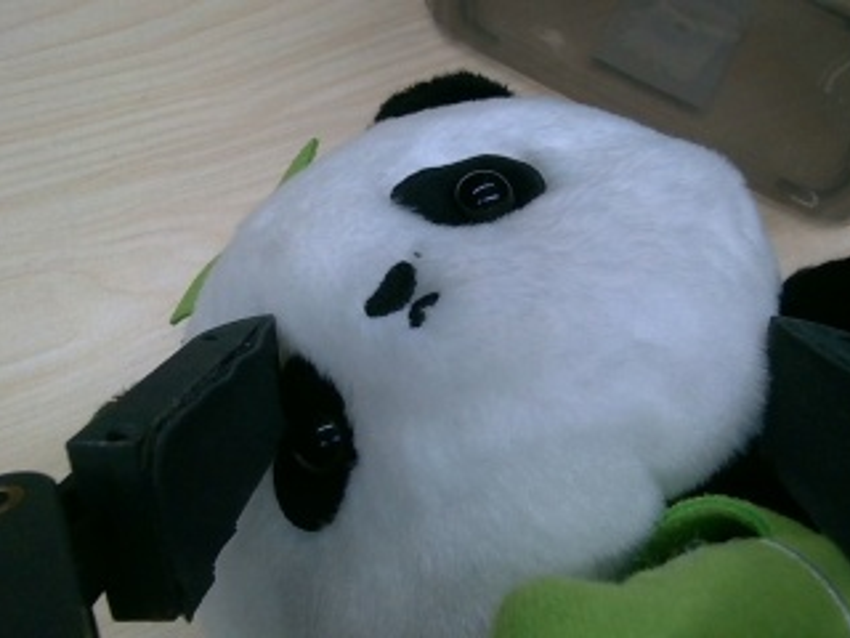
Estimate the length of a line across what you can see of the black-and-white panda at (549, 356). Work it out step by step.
True span ≈ 7.2 cm
Endpoints: (290, 356), (766, 356)
Span in the image = 766 - 290 = 476 px
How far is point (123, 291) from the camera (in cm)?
18.6
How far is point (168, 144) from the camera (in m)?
0.207
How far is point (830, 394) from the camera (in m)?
0.075
